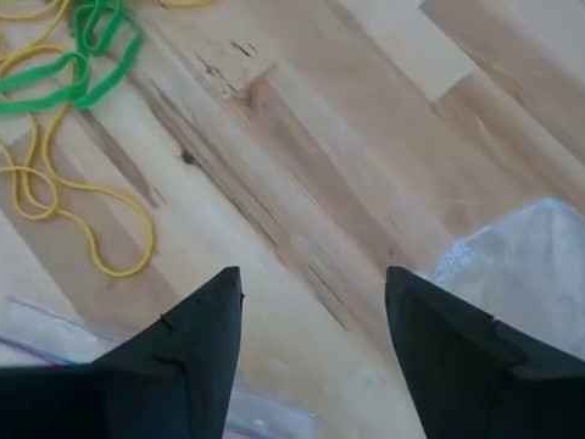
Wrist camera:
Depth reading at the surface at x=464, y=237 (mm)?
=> Approx. 215 mm.
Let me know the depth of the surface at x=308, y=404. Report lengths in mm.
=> Approx. 194 mm.
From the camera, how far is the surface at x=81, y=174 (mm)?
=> Approx. 214 mm.
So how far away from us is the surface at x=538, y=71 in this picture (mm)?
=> Approx. 239 mm.
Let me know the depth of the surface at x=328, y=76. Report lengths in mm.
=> Approx. 232 mm.
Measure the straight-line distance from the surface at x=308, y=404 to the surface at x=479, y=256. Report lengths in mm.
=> Approx. 118 mm.
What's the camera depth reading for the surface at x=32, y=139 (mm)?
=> Approx. 215 mm.
